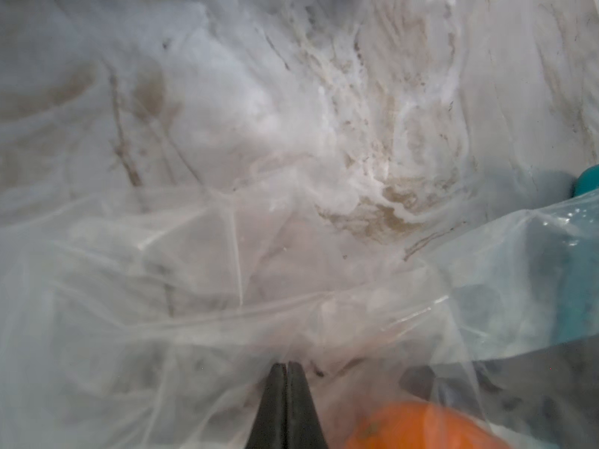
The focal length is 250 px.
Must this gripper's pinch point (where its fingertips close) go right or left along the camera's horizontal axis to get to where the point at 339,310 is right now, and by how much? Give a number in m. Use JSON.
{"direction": "right", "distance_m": 0.021}

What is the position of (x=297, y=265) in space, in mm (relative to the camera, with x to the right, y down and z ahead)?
(-1, 15, 99)

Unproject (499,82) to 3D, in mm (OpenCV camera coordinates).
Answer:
(124, -82, 165)

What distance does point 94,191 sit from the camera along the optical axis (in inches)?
2.70

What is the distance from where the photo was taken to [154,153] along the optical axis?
76 mm

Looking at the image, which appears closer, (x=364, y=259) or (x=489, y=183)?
(x=364, y=259)

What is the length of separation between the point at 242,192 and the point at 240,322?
43mm

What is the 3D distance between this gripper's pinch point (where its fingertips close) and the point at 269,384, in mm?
16

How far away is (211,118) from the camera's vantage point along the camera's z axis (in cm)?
8.3

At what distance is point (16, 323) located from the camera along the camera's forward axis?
6.1cm

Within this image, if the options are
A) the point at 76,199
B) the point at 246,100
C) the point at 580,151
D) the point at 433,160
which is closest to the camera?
the point at 76,199

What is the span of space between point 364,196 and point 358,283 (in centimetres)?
3.7

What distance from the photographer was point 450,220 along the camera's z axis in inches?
5.69

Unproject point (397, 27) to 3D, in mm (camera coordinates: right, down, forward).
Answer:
(45, -86, 123)

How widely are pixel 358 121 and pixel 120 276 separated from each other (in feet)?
0.343

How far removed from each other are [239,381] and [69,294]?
0.192 ft

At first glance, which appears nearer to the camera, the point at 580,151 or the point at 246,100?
the point at 246,100

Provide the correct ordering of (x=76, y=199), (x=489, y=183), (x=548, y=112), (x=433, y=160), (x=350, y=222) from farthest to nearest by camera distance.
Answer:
(x=548, y=112) > (x=489, y=183) > (x=433, y=160) > (x=350, y=222) > (x=76, y=199)

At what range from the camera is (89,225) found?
2.68 inches

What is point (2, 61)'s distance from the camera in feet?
0.196

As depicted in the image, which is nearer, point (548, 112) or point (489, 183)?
point (489, 183)

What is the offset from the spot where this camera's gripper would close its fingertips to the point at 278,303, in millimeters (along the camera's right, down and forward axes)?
(-4, -25, 2)

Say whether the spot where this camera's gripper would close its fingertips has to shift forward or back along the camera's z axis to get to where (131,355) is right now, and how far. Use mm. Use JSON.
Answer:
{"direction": "back", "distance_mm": 20}

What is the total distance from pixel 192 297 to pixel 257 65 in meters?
0.079

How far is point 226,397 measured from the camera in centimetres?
8.5

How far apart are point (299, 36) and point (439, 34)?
86 millimetres

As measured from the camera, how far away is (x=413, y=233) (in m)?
0.131
